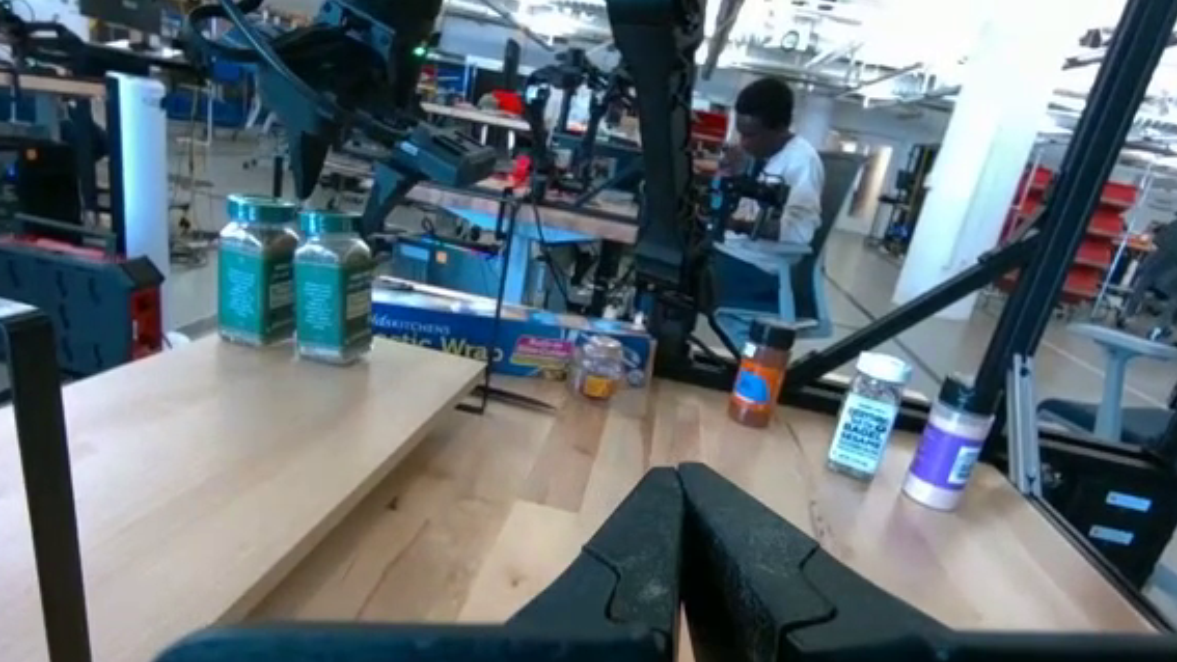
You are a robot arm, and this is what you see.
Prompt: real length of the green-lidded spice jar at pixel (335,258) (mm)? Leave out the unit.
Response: 107

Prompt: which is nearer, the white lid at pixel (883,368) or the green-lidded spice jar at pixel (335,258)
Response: green-lidded spice jar

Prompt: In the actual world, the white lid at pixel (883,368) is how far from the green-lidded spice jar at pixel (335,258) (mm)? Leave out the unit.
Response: 448

